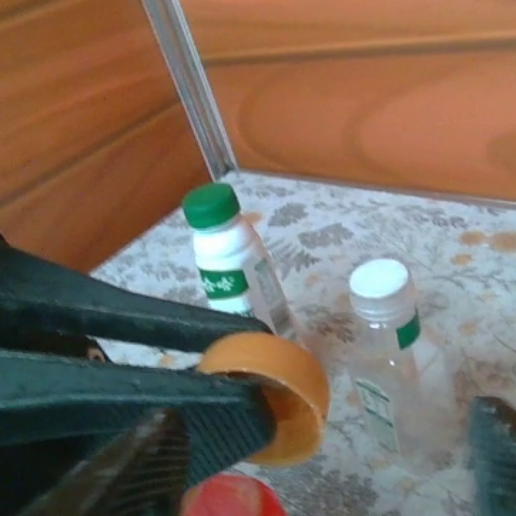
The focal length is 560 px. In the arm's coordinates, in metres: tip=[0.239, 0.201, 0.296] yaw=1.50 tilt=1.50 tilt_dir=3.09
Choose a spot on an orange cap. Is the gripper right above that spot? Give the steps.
Orange cap: pixel (272, 392)
Going straight down, the gripper lands: below the picture
Offset right in the picture ≈ -0.012 m
Offset up in the picture ≈ 0.016 m
Picture right, in the arm's axes = (cos(yaw), sin(yaw)) = (cos(1.50), sin(1.50)) = (0.071, 0.997)
Picture up, in the arm's axes = (-sin(yaw), cos(yaw)) = (-0.997, 0.071)
Move = offset right * picture right + offset up * picture up = -0.012 * (0.071, 0.997) + 0.016 * (-0.997, 0.071) = (-0.017, -0.011) m
New position = tip + move = (0.239, 0.201) + (-0.017, -0.011) = (0.222, 0.190) m
Length of the move = sqrt((-0.017)^2 + (-0.011)^2) = 0.02025 m
Lined up (within 0.02 m)? 0.02025 >= 0.02, so no
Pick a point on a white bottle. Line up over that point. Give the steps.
White bottle: pixel (225, 268)
Going straight down, the gripper lands: below the picture
Offset right in the picture ≈ -0.105 m
Offset up in the picture ≈ 0.279 m
Picture right, in the arm's axes = (cos(yaw), sin(yaw)) = (cos(1.50), sin(1.50)) = (0.071, 0.997)
Picture up, in the arm's axes = (-sin(yaw), cos(yaw)) = (-0.997, 0.071)
Move = offset right * picture right + offset up * picture up = -0.105 * (0.071, 0.997) + 0.279 * (-0.997, 0.071) = (-0.286, -0.085) m
New position = tip + move = (0.239, 0.201) + (-0.286, -0.085) = (-0.047, 0.116) m
Length of the move = sqrt((-0.286)^2 + (-0.085)^2) = 0.298 m
Already lined up (within 0.02 m)? 0.298 >= 0.02, so no
